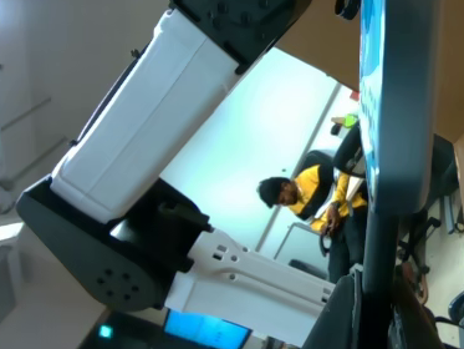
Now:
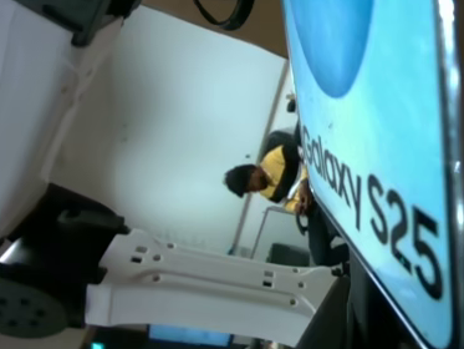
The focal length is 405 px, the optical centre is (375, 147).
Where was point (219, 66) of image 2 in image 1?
[274, 81]
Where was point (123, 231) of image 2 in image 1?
[208, 229]
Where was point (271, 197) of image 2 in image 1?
[299, 213]
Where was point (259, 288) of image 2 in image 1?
[316, 302]
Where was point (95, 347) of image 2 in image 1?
[103, 329]
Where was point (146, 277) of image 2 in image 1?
[224, 274]
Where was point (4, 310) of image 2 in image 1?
[107, 280]
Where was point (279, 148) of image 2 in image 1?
[315, 168]
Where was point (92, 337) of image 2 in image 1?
[105, 319]
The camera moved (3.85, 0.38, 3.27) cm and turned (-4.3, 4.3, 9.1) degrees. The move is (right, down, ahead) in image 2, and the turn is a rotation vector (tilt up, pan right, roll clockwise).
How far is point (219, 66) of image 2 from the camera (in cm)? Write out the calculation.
In image 1: (274, 81)
Lens distortion: small
Corrected for the turn = (274, 81) rotated by (4.3, -4.3, -9.1) degrees = (227, 68)
Shift in x = 227 - 219 = 8 px, too small to triangulate
Depth ≈ 229.2 cm
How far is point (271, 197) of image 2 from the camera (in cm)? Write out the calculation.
In image 1: (299, 213)
Lens distortion: small
Corrected for the turn = (299, 213) rotated by (4.3, -4.3, -9.1) degrees = (277, 197)
Shift in x = 277 - 271 = 6 px, too small to triangulate
Depth ≈ 262.2 cm
